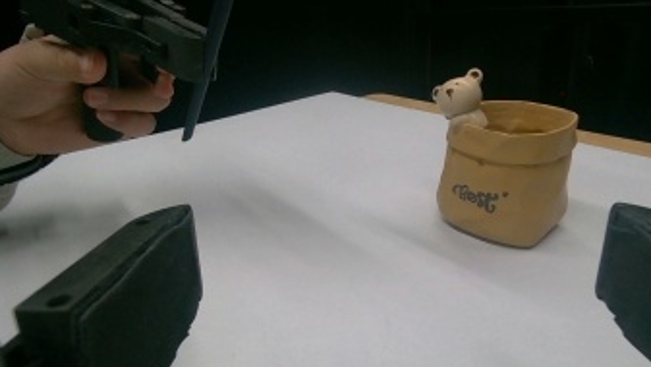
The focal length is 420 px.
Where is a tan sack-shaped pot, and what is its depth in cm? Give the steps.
Position in the image: (503, 184)
Endpoints: (444, 161), (564, 181)
Size in the image = √((564 - 444)² + (181 - 161)²) = 122 px
Actual size ≈ 7.4 cm
Depth = focal length · actual size / size in the image = 420 · 7.4 / 122 = 25.5 cm
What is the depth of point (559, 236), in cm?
27.5
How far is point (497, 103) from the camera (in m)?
0.29
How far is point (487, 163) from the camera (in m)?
0.25
